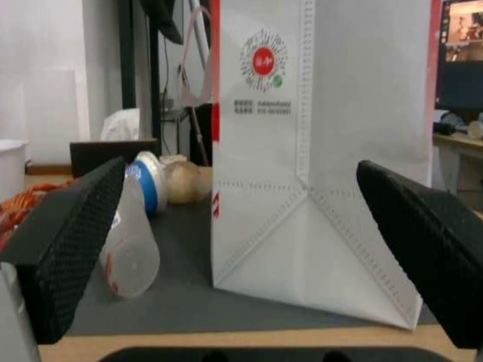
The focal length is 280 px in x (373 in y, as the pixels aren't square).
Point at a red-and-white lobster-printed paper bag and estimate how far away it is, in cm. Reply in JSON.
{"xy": [324, 36], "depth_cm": 25.2}
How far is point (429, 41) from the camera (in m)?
0.222
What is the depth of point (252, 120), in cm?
28.0
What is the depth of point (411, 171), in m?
0.236
